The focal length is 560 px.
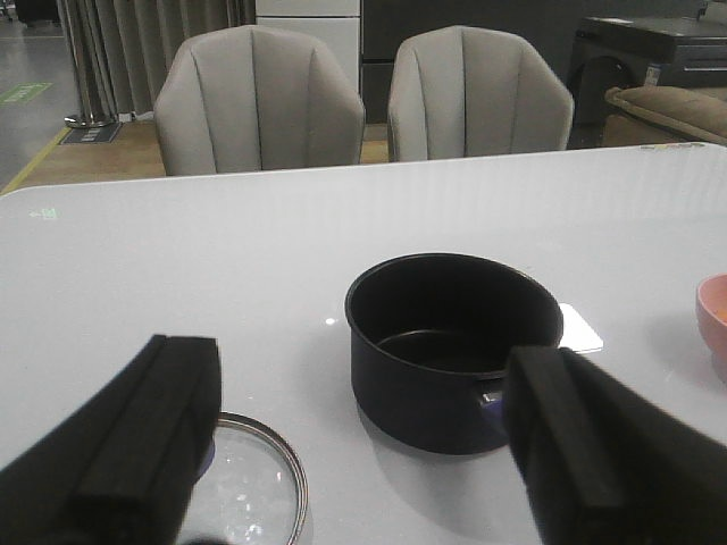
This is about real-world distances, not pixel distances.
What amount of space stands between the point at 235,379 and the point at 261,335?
0.214 feet

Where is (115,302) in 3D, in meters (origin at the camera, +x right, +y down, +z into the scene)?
(-0.269, 0.060, 0.605)

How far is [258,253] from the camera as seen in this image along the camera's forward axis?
70.0 centimetres

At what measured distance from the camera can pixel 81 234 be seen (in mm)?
743

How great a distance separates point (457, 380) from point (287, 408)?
161mm

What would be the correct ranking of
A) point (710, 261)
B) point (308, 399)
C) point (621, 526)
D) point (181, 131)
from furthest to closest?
point (181, 131), point (710, 261), point (308, 399), point (621, 526)

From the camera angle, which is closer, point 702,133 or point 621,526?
point 621,526

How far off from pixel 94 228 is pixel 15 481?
76.4 cm

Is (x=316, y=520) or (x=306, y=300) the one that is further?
(x=306, y=300)

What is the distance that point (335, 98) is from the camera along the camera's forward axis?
1.337 meters

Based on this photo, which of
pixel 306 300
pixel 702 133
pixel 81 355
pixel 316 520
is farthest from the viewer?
pixel 702 133

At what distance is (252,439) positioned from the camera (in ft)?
1.433

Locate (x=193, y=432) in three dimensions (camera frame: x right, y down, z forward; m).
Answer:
(-0.028, 0.030, 0.091)

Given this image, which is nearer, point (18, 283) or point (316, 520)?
point (316, 520)

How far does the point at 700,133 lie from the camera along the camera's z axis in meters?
1.598

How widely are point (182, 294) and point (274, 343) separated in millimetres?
143

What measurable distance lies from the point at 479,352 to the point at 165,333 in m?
0.310

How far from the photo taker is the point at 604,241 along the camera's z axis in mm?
736

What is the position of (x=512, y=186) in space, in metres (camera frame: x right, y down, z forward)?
(0.240, -0.098, 0.901)

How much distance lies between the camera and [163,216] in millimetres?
793

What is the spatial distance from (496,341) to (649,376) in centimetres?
13.4

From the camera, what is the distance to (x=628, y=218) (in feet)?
2.625

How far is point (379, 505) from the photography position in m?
0.386
